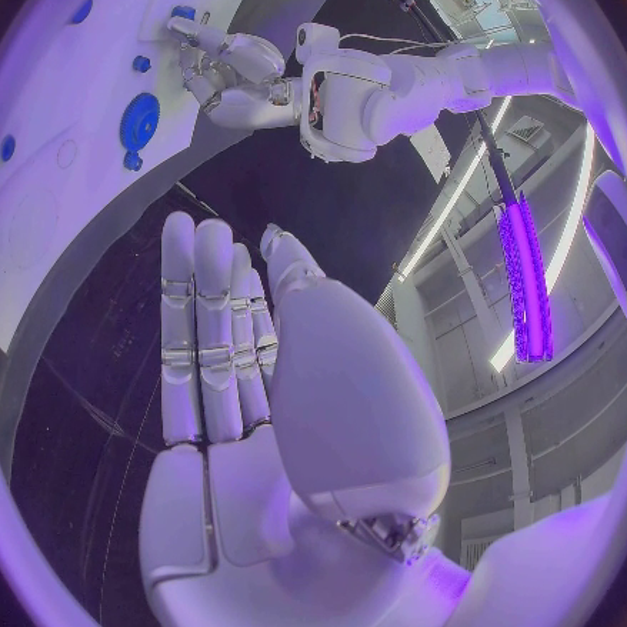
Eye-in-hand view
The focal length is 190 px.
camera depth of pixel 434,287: 2675 millimeters.
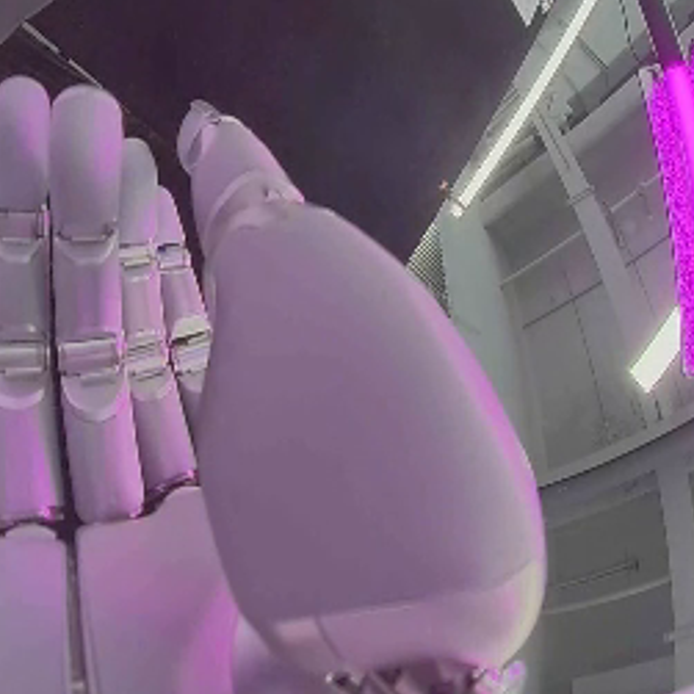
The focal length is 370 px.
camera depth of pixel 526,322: 2868 millimeters.
